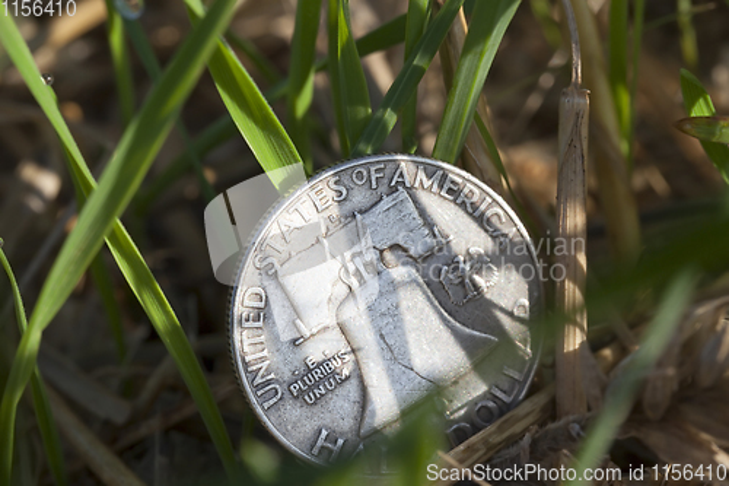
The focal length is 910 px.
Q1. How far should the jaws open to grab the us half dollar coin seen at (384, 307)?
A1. 3.0 centimetres

